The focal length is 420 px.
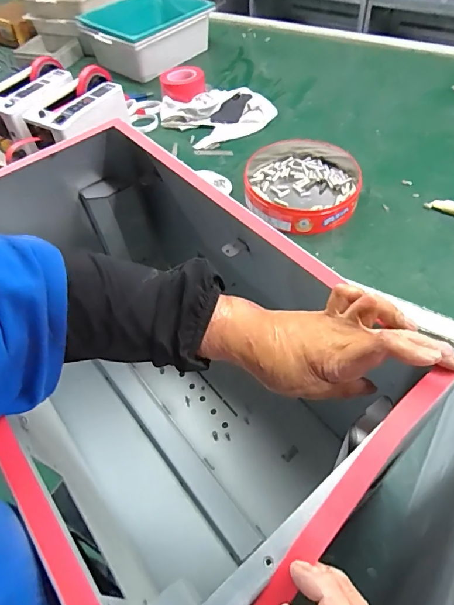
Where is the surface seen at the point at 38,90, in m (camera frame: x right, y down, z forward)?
(-0.450, -0.511, 0.991)

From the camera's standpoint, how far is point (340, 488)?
26.5 centimetres

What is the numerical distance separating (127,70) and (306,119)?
60.2 centimetres

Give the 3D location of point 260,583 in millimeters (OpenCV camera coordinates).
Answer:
(20, 163, 250)

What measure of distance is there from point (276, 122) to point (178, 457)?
870 mm

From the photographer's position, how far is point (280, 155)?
968 millimetres

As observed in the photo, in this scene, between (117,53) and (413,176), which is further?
(117,53)

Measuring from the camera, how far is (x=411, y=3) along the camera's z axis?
142.8 centimetres

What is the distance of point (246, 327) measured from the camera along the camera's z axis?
0.337 meters

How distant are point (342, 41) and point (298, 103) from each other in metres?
0.399

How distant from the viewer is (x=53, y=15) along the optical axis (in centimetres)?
131.3

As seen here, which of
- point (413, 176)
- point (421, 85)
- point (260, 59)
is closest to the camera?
point (413, 176)

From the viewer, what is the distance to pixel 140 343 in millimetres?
336

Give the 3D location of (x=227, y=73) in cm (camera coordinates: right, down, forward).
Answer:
(0.3, -71.1, 126.6)

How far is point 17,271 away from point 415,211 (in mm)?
799

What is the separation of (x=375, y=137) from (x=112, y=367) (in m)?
0.838

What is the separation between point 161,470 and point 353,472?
40.1 centimetres

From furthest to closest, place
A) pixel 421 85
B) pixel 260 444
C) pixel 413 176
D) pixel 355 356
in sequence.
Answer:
pixel 421 85 → pixel 413 176 → pixel 260 444 → pixel 355 356

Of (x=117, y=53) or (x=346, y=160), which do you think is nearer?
(x=346, y=160)

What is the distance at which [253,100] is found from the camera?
1.095m

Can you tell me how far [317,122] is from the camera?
1.076 m

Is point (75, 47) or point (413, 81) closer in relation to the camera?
point (413, 81)

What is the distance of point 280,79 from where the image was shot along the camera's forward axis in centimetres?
122.5
